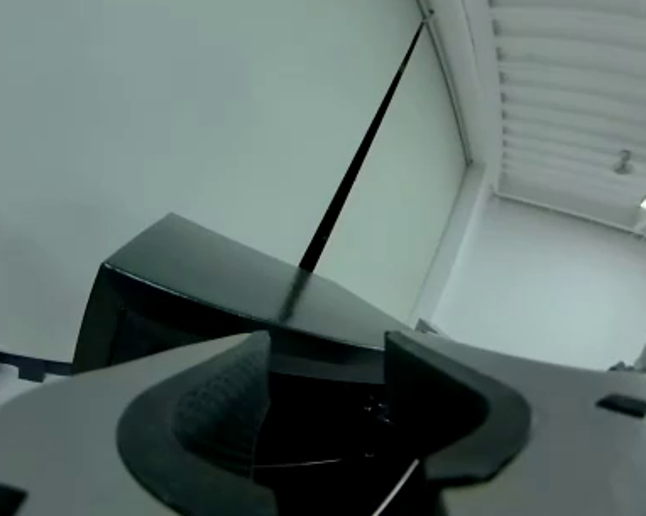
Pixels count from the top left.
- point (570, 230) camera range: 2.55 m
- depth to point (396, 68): 1.03 m
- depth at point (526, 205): 2.87 m
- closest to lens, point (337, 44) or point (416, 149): point (337, 44)
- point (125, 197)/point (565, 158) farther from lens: point (565, 158)
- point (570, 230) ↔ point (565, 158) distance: 1.16 m
